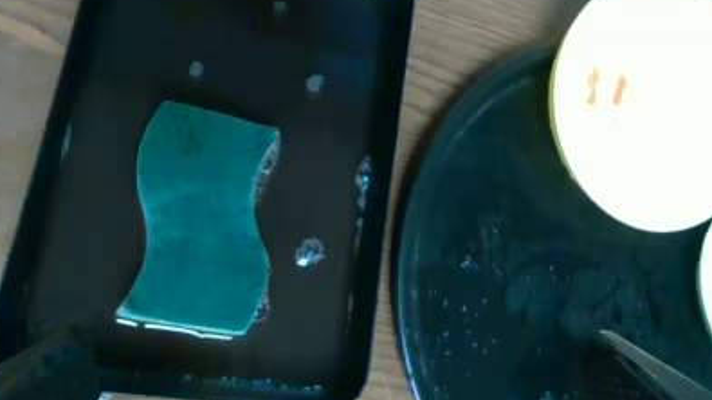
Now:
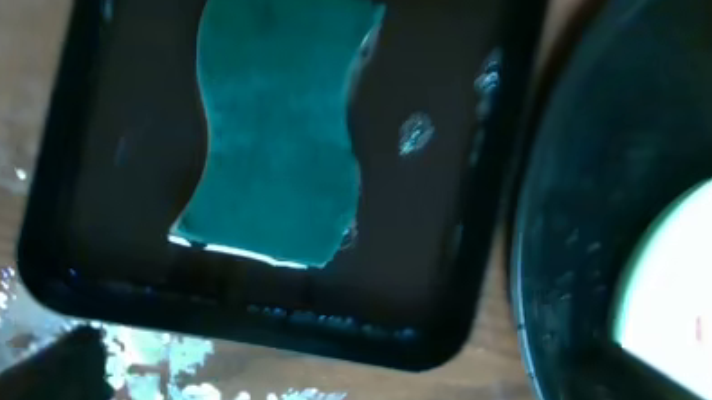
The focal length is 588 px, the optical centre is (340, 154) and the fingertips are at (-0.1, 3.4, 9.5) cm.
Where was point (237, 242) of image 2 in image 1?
[171, 317]
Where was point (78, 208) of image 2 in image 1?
[38, 296]
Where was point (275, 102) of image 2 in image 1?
[200, 204]
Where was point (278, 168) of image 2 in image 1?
[203, 256]
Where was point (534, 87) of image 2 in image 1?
[396, 187]
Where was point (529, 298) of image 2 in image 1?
[416, 352]
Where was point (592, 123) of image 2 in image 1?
[447, 211]
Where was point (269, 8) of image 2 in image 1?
[192, 133]
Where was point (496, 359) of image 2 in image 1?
out of view
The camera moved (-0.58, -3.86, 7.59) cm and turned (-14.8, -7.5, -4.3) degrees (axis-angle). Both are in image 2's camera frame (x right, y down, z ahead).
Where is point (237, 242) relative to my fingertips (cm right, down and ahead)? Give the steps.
Match in image 1: (171, 317)
Lens distortion: small
With the camera's turn undone = (171, 317) rotated by (14.8, 7.5, 4.3) degrees = (251, 149)
Parallax in y = 149 − 242 = -93 px
Pixels from centre = 149 − 154 = -5 px
Depth = (focal length × move down − pixels from centre × move ahead) / parallax = (588 × (-3.86) − (-5) × 7.59) / (-93) = (-2269.68 − (-37.95)) / (-93) = -2231.73 / (-93) = 24.0 cm
Right of the camera = (x − centre x) × depth / focal length = (237 − 340) × 24.0 / 588 = -4.2 cm
Down from the camera = (y − centre y) × depth / focal length = (242 − 154) × 24.0 / 588 = 3.6 cm
From the fingertips = (right, down, depth) − fingertips = (-4.2, 3.6, 24.0) − (-0.1, 3.4, 9.5) = (-4.1, 0.2, 14.5) cm
Between the fingers? no
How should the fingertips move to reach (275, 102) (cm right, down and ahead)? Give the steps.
Match in image 1: (200, 204)
Lens distortion: small
With the camera's turn undone = (200, 204) rotated by (14.8, 7.5, 4.3) degrees = (281, 44)
Parallax in y = 44 − 102 = -58 px
Pixels from centre = 44 − 154 = -110 px
Depth = (focal length × move down − pixels from centre × move ahead) / parallax = (588 × (-3.86) − (-110) × 7.59) / (-58) = (-2269.68 − (-834.9)) / (-58) = -1434.78 / (-58) = 24.7 cm
Right of the camera = (x − centre x) × depth / focal length = (275 − 340) × 24.7 / 588 = -2.7 cm
Down from the camera = (y − centre y) × depth / focal length = (102 − 154) × 24.7 / 588 = -2.2 cm
From the fingertips = (right, down, depth) − fingertips = (-2.7, -2.2, 24.7) − (-0.1, 3.4, 9.5) = (-2.6, -5.6, 15.2) cm
Between the fingers? no
